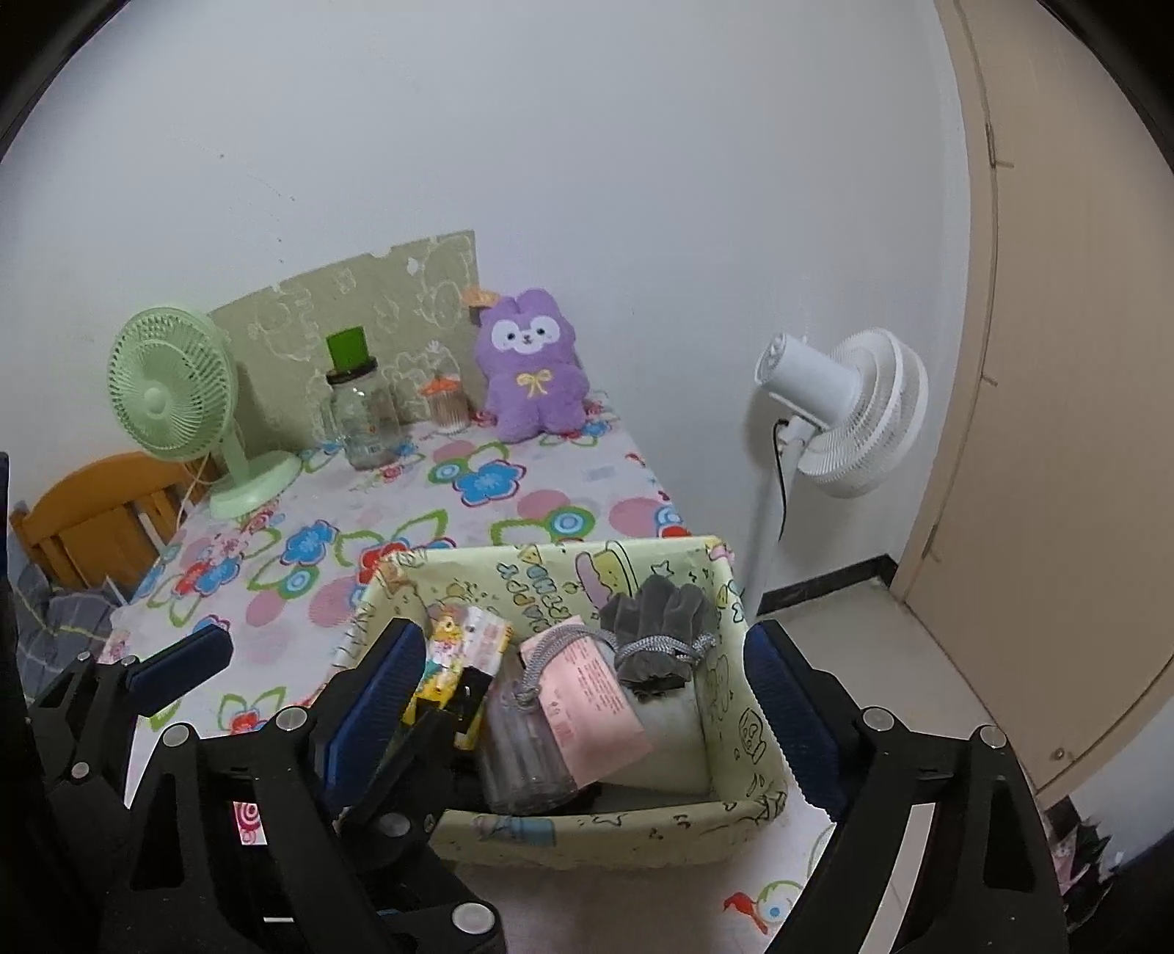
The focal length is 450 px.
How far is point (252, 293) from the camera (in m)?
0.51
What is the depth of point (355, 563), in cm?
40.2
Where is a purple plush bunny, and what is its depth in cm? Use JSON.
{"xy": [533, 368], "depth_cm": 55.5}
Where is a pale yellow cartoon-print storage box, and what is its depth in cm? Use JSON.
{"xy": [588, 826], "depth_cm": 12.2}
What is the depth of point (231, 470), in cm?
52.9
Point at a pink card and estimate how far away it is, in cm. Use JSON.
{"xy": [588, 698], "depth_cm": 20.2}
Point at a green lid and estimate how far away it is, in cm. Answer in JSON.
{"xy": [348, 350], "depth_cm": 48.7}
